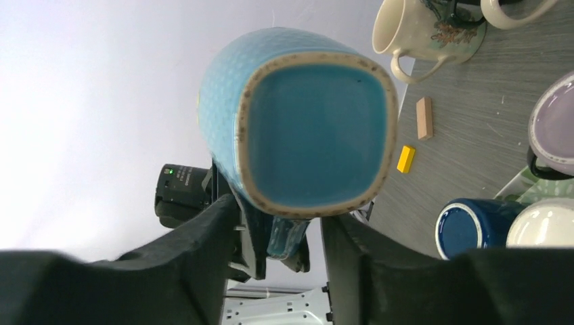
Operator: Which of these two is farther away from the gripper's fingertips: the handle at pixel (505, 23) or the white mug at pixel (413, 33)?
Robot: the white mug
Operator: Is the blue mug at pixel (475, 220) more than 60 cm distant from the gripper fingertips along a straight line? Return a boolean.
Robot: false
